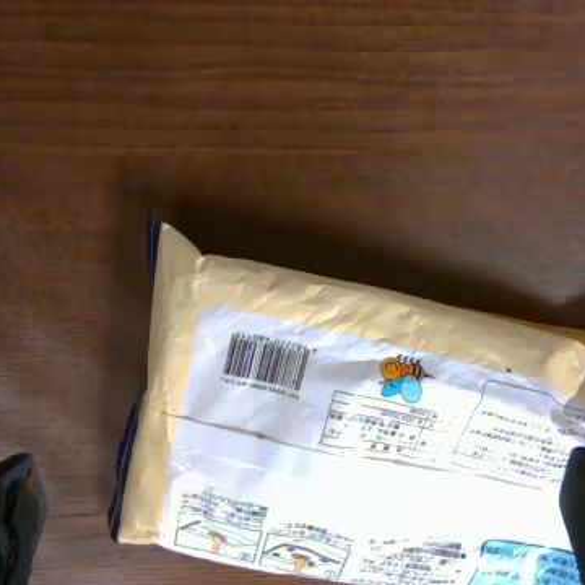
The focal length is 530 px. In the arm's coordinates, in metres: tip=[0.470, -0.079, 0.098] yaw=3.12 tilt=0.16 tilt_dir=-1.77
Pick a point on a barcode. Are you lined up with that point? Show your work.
Barcode: pixel (267, 359)
Spot straight below the gripper: (298, 336)
Error right in the picture: about -0.010 m
Error up in the picture: about -0.008 m
Picture right, in the arm's axes = (cos(yaw), sin(yaw)) = (cos(3.12), sin(3.12)) = (-1.000, 0.022)
Picture up, in the arm's axes = (-sin(yaw), cos(yaw)) = (-0.022, -1.000)
Move = error right * picture right + error up * picture up = -0.010 * (-1.000, 0.022) + (-0.008) * (-0.022, -1.000) = (0.010, 0.008) m
New position = tip + move = (0.470, -0.079) + (0.010, 0.008) = (0.480, -0.071) m
Length of the move = sqrt(0.010^2 + 0.008^2) = 0.013 m
Lined up (within 0.02 m)? 0.013 < 0.02, so yes
